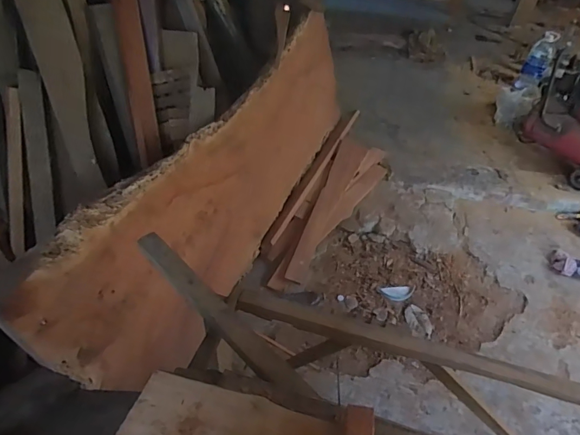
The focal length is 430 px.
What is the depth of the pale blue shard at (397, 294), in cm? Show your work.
Opposite edges: (377, 291), (413, 290)
Actual size ≈ 14.9 cm
Apparent size = sqrt((413 - 377)^2 + (291 - 290)^2) = 36 px
Distance = focal length * actual size / apparent size = 430 * 14.9 / 36 = 178.0 cm
